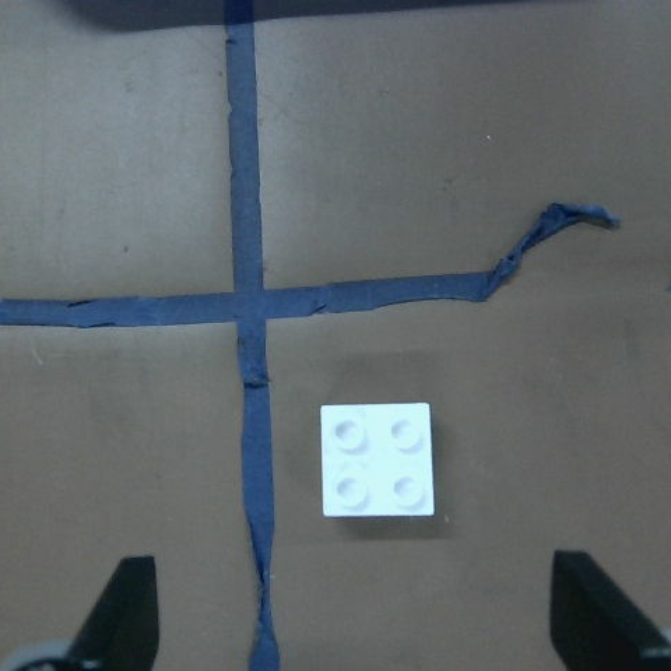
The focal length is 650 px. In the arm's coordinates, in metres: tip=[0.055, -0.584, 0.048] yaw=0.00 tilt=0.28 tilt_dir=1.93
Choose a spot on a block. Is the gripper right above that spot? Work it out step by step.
Block: pixel (375, 446)
Where the gripper would land: (355, 544)
Offset right in the image ~ 0.007 m
Offset up in the image ~ 0.031 m
Image right, in the arm's axes = (cos(yaw), sin(yaw)) = (cos(0.00), sin(0.00)) = (1.000, 0.000)
Image up, in the arm's axes = (-sin(yaw), cos(yaw)) = (0.000, 1.000)
Move = offset right * image right + offset up * image up = 0.007 * (1.000, 0.000) + 0.031 * (0.000, 1.000) = (0.007, 0.031) m
Target = tip + move = (0.055, -0.584) + (0.007, 0.031) = (0.062, -0.553) m
Distance to move = sqrt(0.007**2 + 0.031**2) = 0.032 m
Lined up (within 0.02 m)? 0.032 >= 0.02, so no
